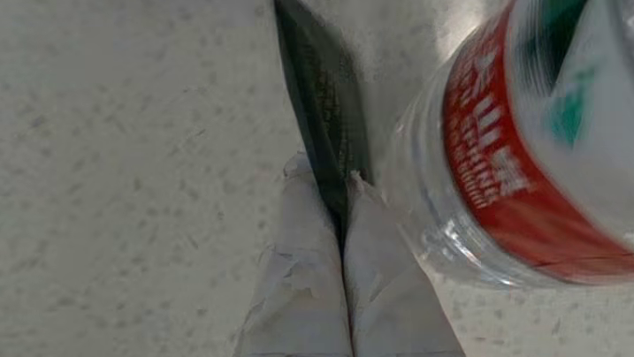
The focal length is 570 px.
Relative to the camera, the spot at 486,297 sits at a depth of 17.7 cm.
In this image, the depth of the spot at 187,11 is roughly 18.6 cm.
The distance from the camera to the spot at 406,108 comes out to 18.5 cm.
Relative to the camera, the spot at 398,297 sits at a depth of 9.2 cm.
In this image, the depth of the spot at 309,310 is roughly 8.8 cm.
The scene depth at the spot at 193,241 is 17.4 cm.
